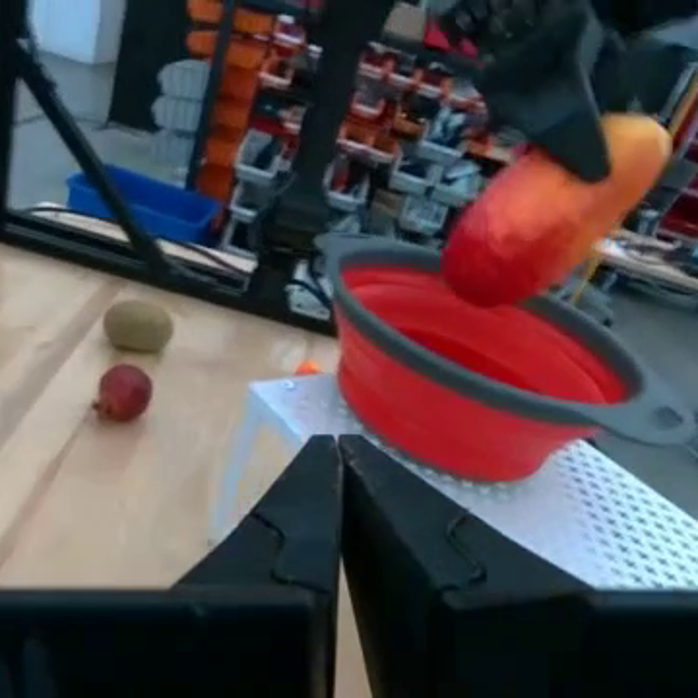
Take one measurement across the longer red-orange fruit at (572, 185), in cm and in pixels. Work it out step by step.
Physical span: about 12.2 cm
Opposite edges: (461, 296), (641, 117)
Span in pixels = sqrt((641 - 461)^2 + (296 - 117)^2) = 254 px
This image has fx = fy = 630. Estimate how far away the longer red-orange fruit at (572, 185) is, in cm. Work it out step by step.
Distance = focal length * physical span / span in pixels = 630 * 12.2 / 254 = 30.3 cm
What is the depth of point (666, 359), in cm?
353.2
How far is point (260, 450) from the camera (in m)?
0.560
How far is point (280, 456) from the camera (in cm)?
56.2
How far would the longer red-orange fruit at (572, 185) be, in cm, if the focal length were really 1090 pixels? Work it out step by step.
Distance = focal length * physical span / span in pixels = 1090 * 12.2 / 254 = 52.4 cm
